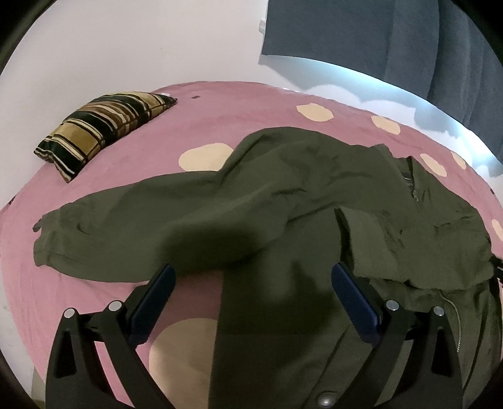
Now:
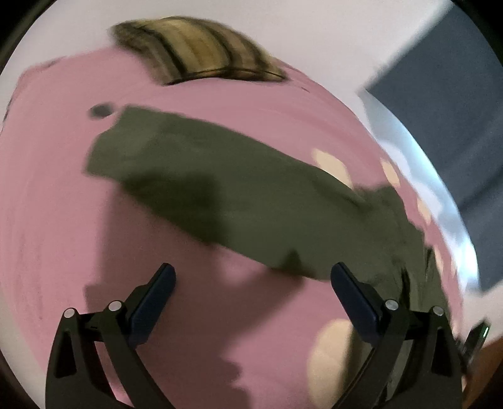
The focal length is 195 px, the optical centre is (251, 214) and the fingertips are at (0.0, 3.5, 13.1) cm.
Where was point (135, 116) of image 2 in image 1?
[47, 220]
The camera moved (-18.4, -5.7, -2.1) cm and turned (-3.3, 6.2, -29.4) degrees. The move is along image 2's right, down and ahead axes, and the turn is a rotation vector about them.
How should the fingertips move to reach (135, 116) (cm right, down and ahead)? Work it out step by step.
Match in image 1: (47, 220)
Lens distortion: too large to triangulate
Estimated depth: about 15.7 cm
Right of the camera: about -12.0 cm
Down from the camera: about -10.2 cm
Offset = (right, down, depth) - fingertips = (-12.0, -10.2, 15.7) - (0.0, 3.5, 13.1) = (-12.0, -13.7, 2.6) cm
Between the fingers? no
